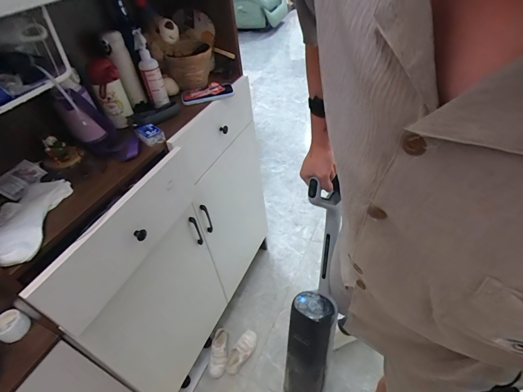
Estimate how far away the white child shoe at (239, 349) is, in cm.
132.5
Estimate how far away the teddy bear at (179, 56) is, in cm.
95.3
